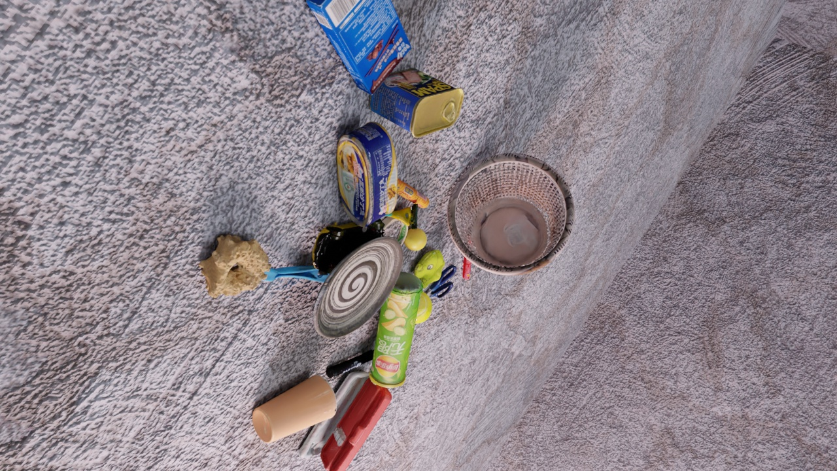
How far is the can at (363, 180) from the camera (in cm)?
81.4
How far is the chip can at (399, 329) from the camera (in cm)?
110.6
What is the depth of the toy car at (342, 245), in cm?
88.7
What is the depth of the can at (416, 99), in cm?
80.4
